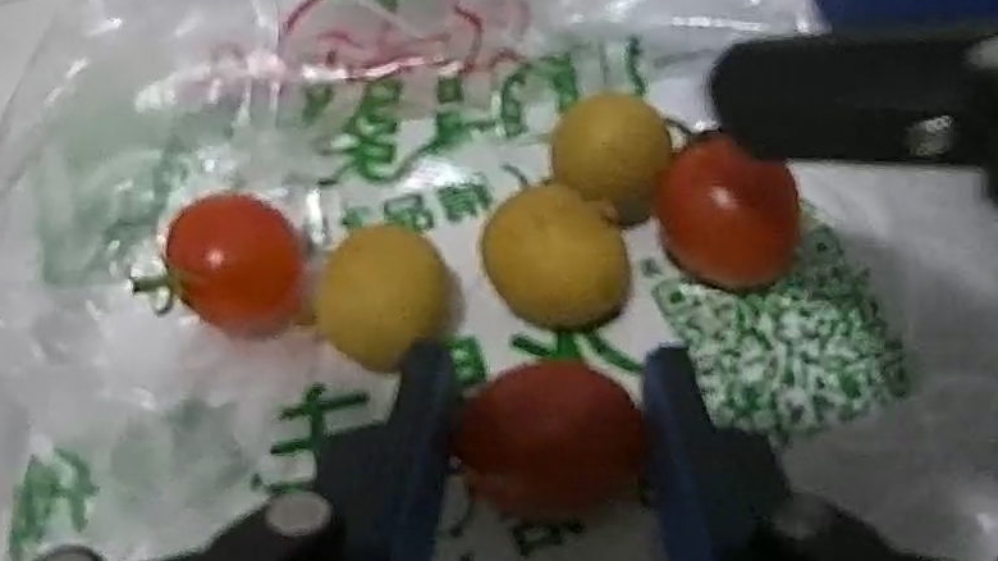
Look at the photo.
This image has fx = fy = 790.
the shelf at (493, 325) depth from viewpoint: Shelf not found
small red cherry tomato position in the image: (549, 450)
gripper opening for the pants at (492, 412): Pants not found
